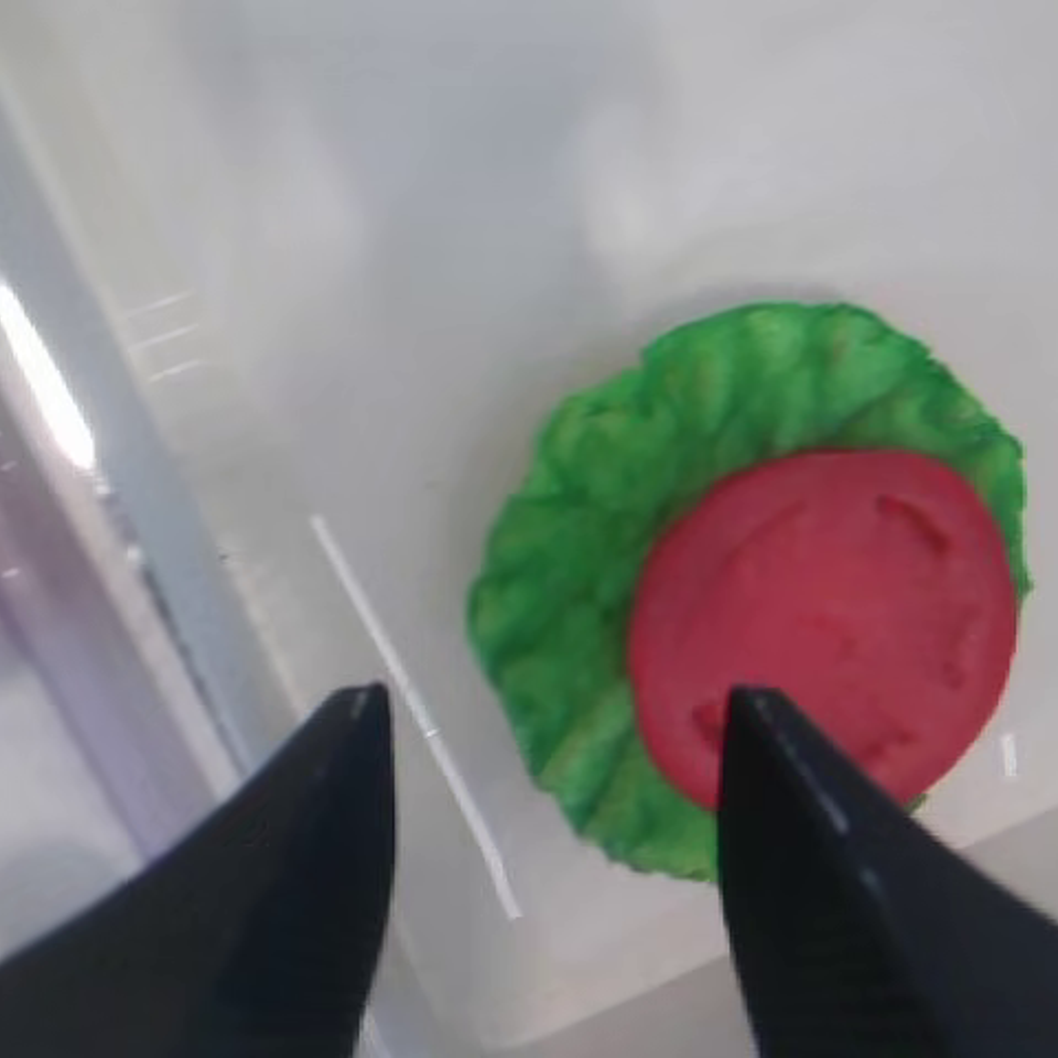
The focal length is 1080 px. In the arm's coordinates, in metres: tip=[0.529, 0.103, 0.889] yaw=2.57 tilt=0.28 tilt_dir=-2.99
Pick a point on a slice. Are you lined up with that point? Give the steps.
Slice: pixel (838, 578)
Going straight down, the gripper lands at: (446, 525)
Error right in the picture ≈ 0.074 m
Error up in the picture ≈ -0.010 m
Picture right, in the arm's axes = (cos(yaw), sin(yaw)) = (cos(2.57), sin(2.57)) = (-0.841, 0.541)
Picture up, in the arm's axes = (-sin(yaw), cos(yaw)) = (-0.541, -0.841)
Move = error right × picture right + error up × picture up = 0.074 × (-0.841, 0.541) + (-0.010) × (-0.541, -0.841) = (-0.057, 0.048) m
New position = tip + move = (0.529, 0.103) + (-0.057, 0.048) = (0.472, 0.151) m
Distance to move = √((-0.057)² + 0.048²) = 0.075 m
Lined up (within 0.02 m)? 0.075 ≥ 0.02, so no
